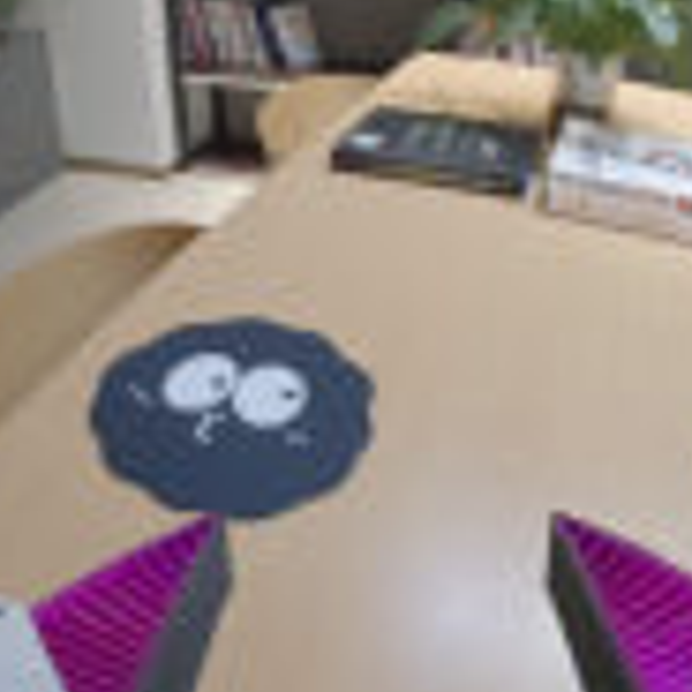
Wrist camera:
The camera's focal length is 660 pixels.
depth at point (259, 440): 18.1 in
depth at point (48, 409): 19.0 in
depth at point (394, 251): 26.0 in
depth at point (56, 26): 92.0 in
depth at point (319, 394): 19.5 in
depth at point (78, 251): 28.2 in
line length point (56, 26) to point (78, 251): 87.5 in
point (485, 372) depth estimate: 20.3 in
